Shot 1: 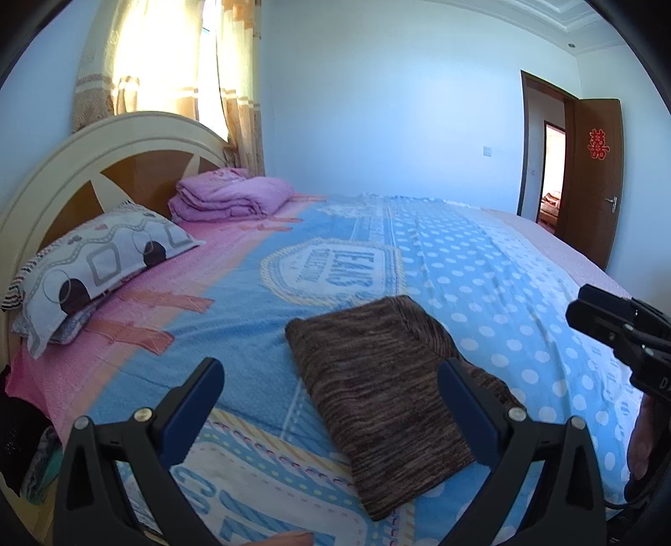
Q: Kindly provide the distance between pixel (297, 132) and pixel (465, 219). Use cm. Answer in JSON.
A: {"answer_cm": 183.9}
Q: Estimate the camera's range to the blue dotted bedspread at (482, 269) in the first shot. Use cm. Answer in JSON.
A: {"answer_cm": 56.3}
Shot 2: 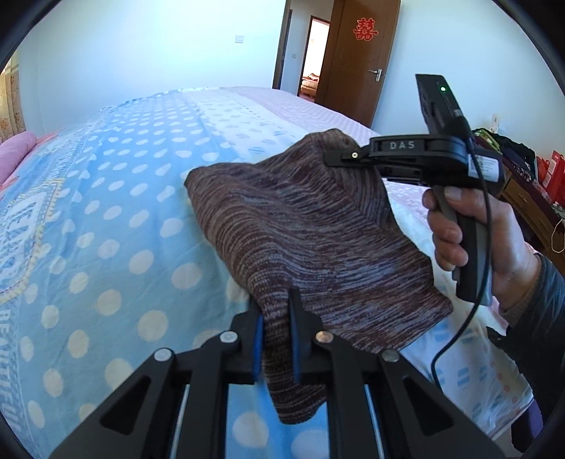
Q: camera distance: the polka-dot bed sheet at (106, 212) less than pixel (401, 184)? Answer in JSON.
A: {"answer": true}
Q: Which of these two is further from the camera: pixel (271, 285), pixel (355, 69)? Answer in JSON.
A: {"answer": "pixel (355, 69)"}
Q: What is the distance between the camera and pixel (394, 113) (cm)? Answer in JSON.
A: {"answer_cm": 170.0}
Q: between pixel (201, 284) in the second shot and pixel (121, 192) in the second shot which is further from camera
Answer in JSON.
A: {"answer": "pixel (121, 192) in the second shot"}
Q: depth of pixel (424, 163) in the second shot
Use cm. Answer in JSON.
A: {"answer_cm": 13.4}
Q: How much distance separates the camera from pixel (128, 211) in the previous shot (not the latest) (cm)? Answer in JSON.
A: {"answer_cm": 57.8}
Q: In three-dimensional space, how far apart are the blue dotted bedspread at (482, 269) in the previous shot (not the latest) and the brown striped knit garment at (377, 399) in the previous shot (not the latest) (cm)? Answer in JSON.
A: {"answer_cm": 49.8}
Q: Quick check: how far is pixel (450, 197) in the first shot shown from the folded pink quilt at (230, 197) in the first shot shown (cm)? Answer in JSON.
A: {"answer_cm": 196.8}
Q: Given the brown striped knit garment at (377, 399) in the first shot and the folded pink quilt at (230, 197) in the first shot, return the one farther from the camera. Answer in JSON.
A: {"answer": "folded pink quilt"}
